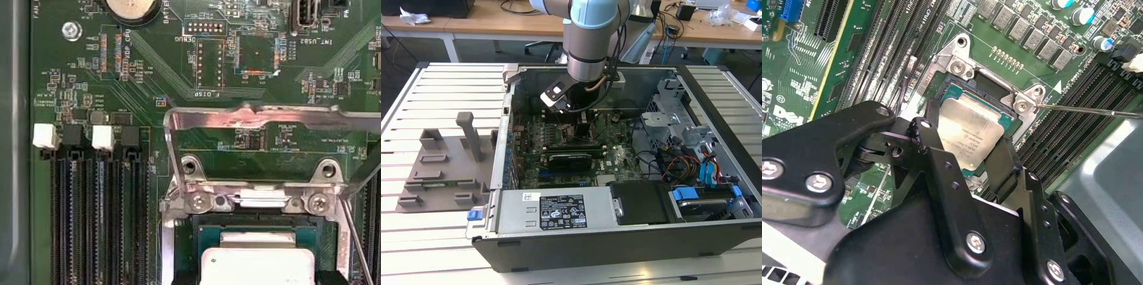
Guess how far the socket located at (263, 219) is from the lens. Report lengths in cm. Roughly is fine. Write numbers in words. Fifteen centimetres.
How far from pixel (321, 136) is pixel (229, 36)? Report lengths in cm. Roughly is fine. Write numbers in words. Five centimetres.
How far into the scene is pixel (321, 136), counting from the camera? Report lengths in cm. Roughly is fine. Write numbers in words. Sixteen centimetres.
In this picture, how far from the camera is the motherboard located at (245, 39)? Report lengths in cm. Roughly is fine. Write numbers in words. Sixteen centimetres.
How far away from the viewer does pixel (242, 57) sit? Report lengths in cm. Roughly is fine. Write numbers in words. Sixteen centimetres.
